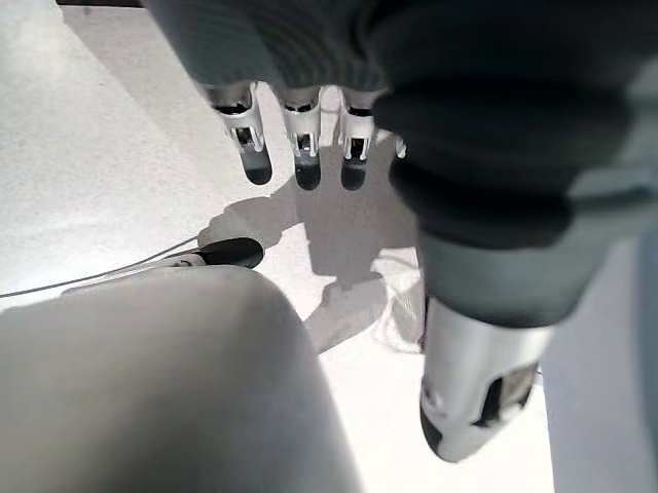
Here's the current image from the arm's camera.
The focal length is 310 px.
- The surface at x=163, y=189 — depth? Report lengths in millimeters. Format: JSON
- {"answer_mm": 595}
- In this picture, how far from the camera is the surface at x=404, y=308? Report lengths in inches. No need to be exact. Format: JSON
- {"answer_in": 30}
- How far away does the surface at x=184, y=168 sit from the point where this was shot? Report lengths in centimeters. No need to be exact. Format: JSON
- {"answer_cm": 61}
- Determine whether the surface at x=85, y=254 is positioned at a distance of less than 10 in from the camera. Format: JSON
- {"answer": false}
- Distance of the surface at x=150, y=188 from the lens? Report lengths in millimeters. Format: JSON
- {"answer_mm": 587}
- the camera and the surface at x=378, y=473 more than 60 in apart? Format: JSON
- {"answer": false}
